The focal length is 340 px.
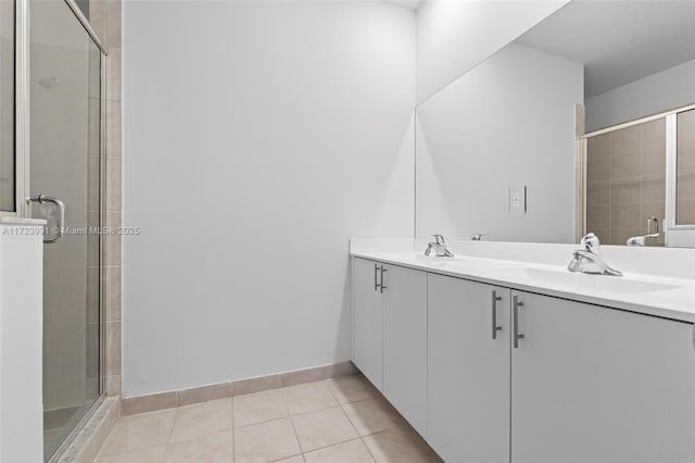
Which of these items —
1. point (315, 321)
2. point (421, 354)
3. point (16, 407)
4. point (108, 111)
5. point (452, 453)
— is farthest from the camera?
point (315, 321)

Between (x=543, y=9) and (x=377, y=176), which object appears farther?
(x=377, y=176)

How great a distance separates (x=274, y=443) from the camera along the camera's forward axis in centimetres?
149

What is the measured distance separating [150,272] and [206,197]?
49 centimetres

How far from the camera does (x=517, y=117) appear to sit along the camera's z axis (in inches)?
63.7

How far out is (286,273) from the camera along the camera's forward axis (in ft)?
6.72

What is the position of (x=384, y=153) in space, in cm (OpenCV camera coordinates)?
(26, -53, 232)

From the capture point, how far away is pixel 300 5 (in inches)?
81.6

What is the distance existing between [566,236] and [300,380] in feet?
5.34

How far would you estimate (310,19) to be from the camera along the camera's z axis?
210 centimetres

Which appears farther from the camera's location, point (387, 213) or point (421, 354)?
point (387, 213)

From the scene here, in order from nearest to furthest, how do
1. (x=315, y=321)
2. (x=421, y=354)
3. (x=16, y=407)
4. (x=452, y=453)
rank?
1. (x=16, y=407)
2. (x=452, y=453)
3. (x=421, y=354)
4. (x=315, y=321)

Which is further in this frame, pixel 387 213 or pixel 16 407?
pixel 387 213

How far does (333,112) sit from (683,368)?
6.53 ft

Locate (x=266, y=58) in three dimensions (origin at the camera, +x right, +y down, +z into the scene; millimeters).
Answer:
(-479, -1025, 2004)

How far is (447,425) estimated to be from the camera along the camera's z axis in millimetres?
1161

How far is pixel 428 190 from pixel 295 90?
1.06m

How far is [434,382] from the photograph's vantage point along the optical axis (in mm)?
1248

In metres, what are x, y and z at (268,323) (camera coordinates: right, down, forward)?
(-0.47, 0.55, 2.01)

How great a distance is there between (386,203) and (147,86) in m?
1.53

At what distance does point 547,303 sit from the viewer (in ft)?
2.69

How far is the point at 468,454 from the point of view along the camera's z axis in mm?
1058

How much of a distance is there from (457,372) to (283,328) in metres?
1.20
